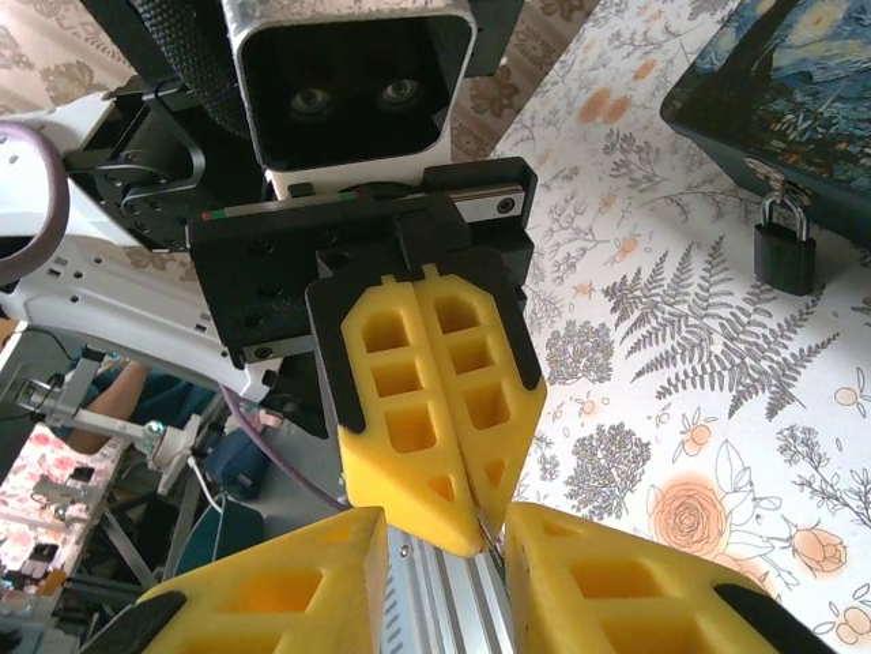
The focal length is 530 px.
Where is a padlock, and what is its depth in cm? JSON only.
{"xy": [784, 252], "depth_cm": 25.1}
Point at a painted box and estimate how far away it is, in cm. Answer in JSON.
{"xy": [776, 91], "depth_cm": 23.2}
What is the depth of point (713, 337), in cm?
29.3
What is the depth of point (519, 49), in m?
0.671
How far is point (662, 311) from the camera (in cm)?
33.0
